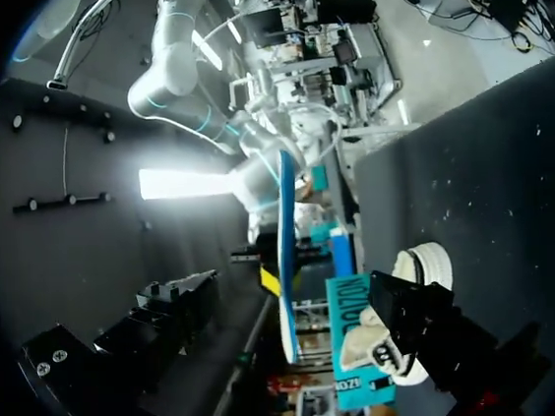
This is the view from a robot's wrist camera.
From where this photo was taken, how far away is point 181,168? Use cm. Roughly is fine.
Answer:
Close to 340 cm.
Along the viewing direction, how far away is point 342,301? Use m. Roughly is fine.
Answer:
Around 0.56 m.
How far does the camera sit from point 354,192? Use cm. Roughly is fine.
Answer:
It's 130 cm away.
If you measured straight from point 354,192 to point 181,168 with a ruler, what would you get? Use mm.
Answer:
Around 3117 mm, point to point.
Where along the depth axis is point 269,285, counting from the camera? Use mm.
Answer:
About 235 mm from the camera.
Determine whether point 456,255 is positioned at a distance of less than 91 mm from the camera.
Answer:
No.
